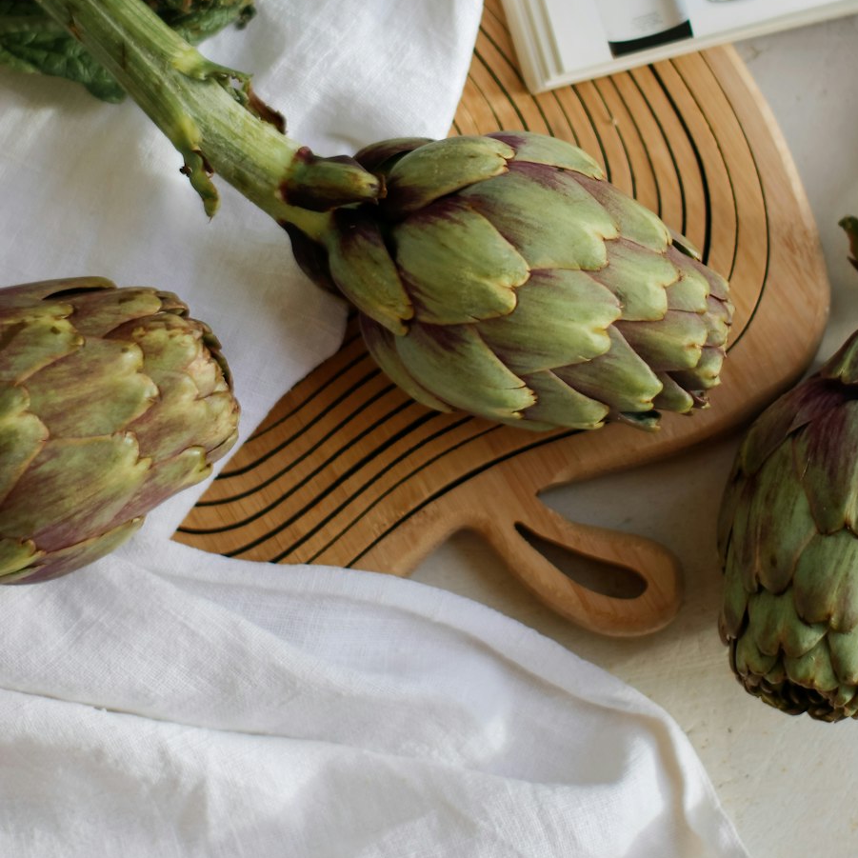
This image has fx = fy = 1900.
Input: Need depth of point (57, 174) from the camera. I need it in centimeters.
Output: 54.0
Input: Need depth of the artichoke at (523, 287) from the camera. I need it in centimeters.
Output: 48.1
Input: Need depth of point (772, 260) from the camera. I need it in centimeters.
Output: 57.4
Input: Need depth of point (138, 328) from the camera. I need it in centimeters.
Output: 48.5
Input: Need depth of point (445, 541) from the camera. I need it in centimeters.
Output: 57.4
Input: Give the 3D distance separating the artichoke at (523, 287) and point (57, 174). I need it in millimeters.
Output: 148
